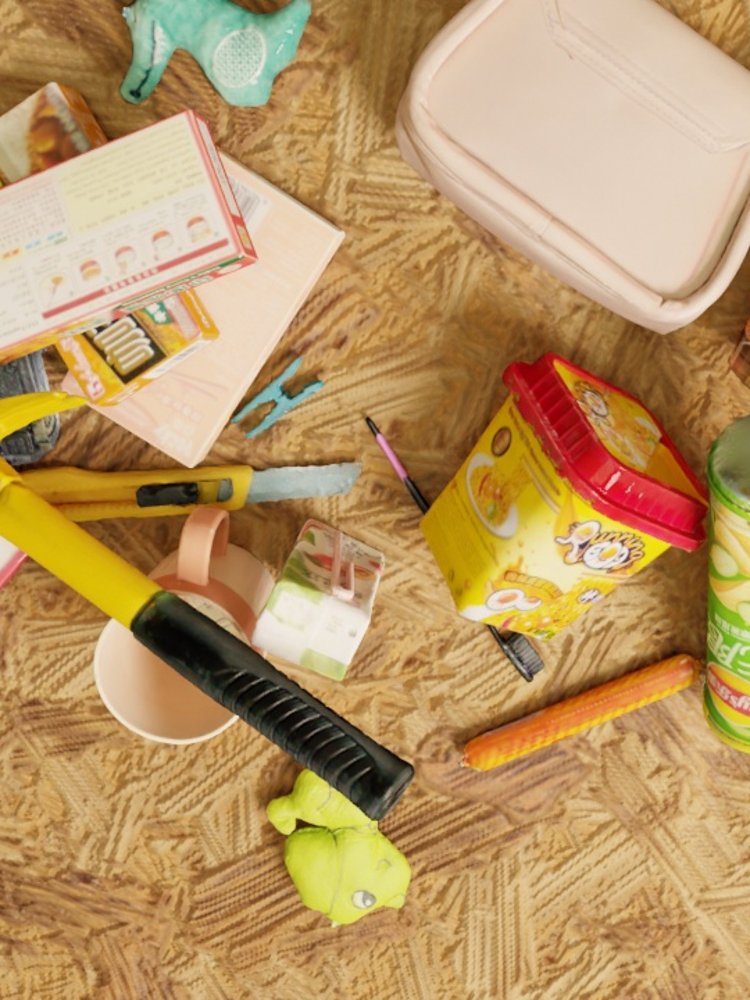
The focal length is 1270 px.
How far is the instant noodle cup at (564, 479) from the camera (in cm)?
69.2
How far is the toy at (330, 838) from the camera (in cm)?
78.7
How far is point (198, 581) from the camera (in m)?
0.660
